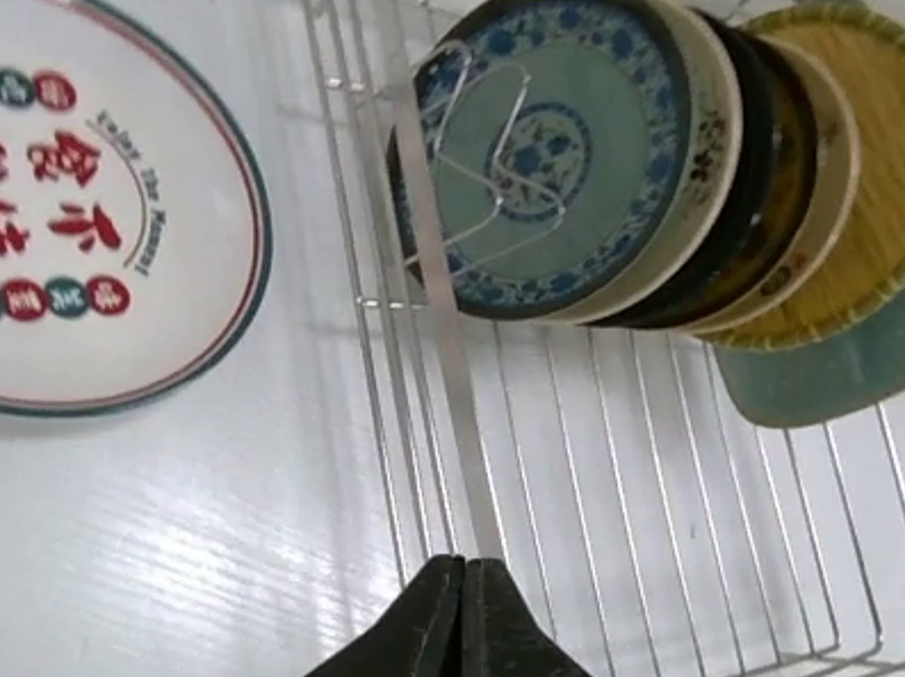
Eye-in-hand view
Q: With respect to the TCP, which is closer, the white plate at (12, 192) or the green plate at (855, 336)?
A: white plate
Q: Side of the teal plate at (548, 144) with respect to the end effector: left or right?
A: right
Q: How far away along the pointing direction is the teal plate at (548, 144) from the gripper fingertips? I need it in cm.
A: 27.5
